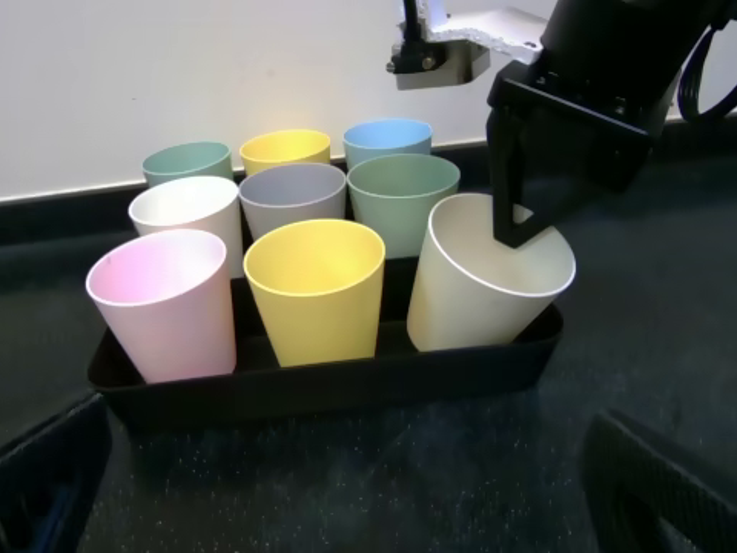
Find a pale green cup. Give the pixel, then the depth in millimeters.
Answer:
(403, 183), 373 millimeters

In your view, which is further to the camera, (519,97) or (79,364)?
(79,364)

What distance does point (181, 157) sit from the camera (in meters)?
0.426

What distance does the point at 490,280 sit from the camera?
0.297m

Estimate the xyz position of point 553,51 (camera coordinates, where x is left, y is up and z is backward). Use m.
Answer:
(-0.075, 0.092, -0.212)

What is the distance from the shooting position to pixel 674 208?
18.23 inches

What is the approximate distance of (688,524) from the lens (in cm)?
7.4

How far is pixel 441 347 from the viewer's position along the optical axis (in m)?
0.285

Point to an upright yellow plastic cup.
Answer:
[315, 284]

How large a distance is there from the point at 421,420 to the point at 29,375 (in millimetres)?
267

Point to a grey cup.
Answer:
(292, 194)

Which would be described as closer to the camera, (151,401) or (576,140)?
(576,140)

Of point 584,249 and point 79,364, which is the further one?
point 584,249

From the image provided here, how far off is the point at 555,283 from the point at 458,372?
68 mm

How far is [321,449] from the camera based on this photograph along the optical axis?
0.877 feet

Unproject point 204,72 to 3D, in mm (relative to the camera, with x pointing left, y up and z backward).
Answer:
(142, 176, -418)

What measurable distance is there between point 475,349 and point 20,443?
8.87 inches

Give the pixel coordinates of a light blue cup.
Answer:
(389,139)

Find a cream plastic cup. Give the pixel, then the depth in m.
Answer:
[484, 284], 0.243 m

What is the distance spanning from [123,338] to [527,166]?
0.220 m

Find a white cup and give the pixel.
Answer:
(183, 208)

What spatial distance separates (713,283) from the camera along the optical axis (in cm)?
37.2

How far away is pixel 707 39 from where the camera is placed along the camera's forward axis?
20.1cm
